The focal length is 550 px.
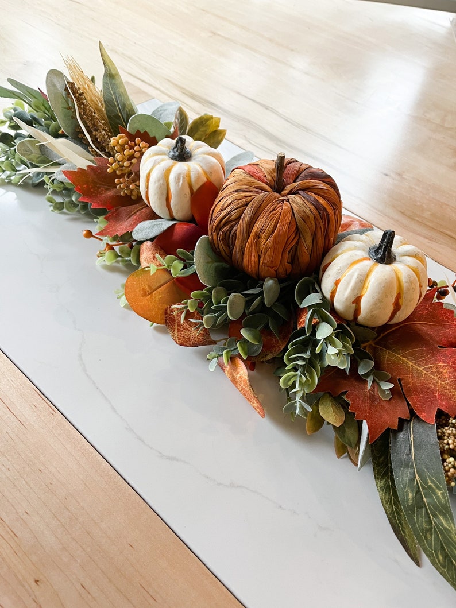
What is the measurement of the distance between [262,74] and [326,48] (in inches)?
7.6

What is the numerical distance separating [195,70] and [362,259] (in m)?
0.80

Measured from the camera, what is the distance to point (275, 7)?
1.37m

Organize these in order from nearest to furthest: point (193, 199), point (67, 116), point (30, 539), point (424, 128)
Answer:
1. point (30, 539)
2. point (193, 199)
3. point (67, 116)
4. point (424, 128)

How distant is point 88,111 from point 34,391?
0.37 metres

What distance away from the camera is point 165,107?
77cm

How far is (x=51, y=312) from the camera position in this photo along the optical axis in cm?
65

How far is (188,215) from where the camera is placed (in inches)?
24.0

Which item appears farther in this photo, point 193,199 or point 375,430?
point 193,199

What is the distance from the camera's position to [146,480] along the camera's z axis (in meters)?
0.51

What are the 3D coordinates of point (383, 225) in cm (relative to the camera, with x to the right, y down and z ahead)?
(23, -11, 80)

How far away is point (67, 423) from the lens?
1.80 ft

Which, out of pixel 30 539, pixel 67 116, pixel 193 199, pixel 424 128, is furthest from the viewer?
pixel 424 128

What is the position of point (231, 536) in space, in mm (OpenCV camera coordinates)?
(3, 199, 473)

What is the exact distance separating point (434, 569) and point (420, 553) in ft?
0.05

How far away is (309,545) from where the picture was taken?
0.47 m

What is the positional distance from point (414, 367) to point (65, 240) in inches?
18.5

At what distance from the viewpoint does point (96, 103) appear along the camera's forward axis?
0.72 meters

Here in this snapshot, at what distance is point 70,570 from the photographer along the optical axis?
17.9 inches

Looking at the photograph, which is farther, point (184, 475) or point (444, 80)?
point (444, 80)

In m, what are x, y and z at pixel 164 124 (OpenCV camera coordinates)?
(-0.08, -0.24, 0.73)

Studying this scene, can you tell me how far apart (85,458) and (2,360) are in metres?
0.16

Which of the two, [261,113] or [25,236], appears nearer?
[25,236]
